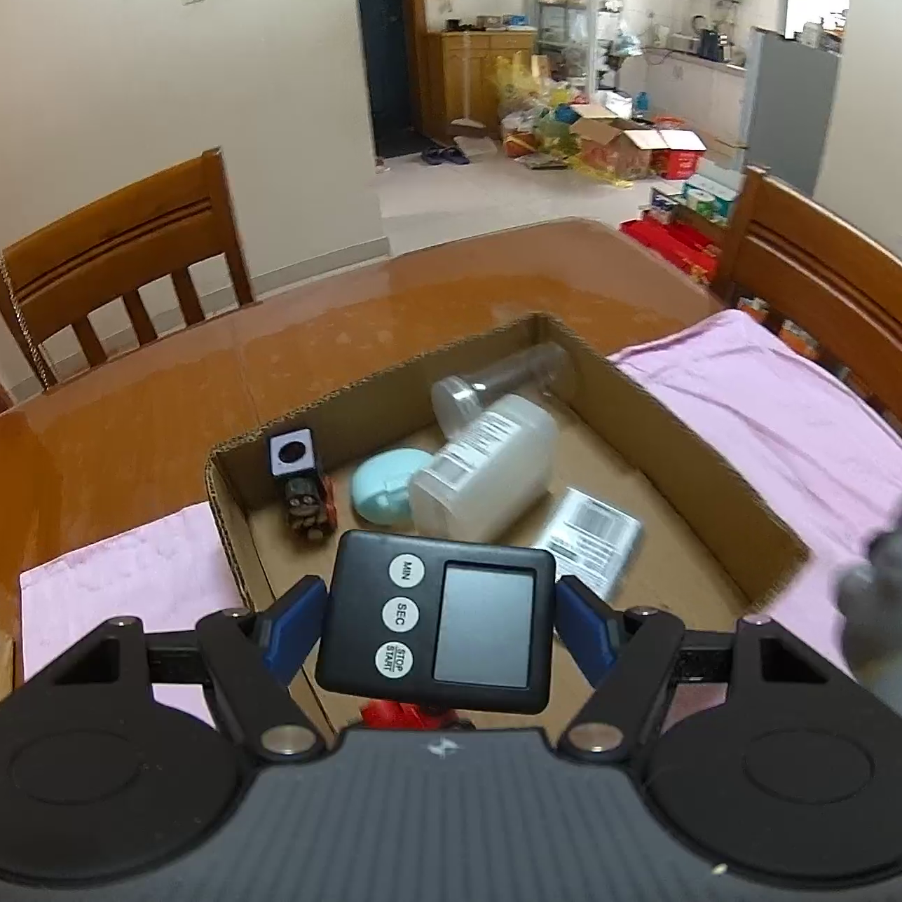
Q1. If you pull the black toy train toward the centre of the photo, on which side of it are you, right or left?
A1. right

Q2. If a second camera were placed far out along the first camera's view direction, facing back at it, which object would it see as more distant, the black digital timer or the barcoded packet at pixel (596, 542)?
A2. the black digital timer

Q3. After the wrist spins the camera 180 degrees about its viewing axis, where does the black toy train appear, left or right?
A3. right

